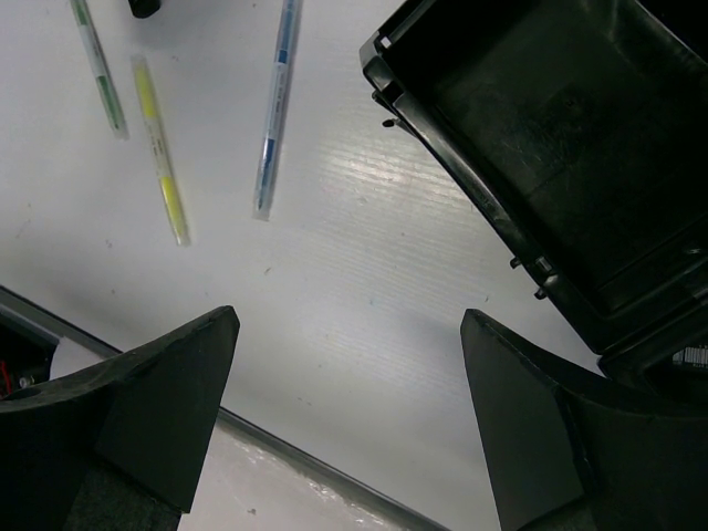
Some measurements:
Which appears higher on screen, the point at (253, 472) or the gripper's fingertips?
the gripper's fingertips
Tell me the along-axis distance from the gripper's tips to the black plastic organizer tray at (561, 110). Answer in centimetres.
11.6 centimetres
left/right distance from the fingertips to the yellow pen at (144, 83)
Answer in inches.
left by 6.6 inches
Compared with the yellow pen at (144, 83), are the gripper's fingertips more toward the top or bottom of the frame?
bottom
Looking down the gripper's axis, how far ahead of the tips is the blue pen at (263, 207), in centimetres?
13.6 centimetres
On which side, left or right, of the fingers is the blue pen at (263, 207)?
left
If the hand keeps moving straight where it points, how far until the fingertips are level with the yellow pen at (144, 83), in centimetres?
23.9 centimetres
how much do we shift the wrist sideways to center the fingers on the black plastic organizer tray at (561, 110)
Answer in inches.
right by 4.1 inches
